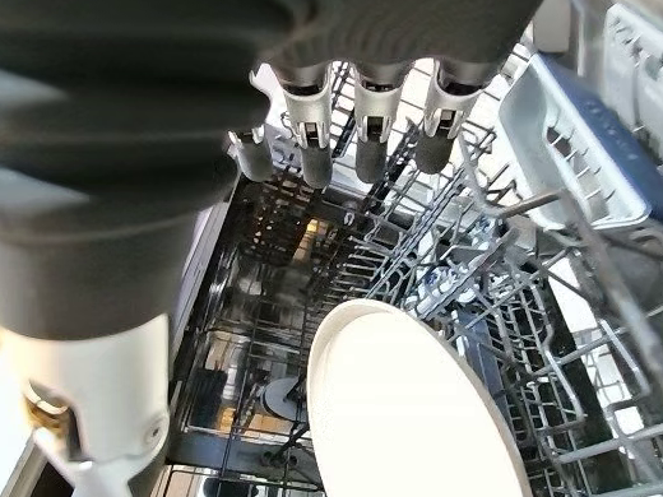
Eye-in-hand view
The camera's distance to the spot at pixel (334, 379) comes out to 12.6 inches.
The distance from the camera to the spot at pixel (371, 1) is 2.8 inches.
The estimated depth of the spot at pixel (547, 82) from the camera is 11.2 inches.
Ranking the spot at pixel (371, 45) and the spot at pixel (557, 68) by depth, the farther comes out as the spot at pixel (557, 68).
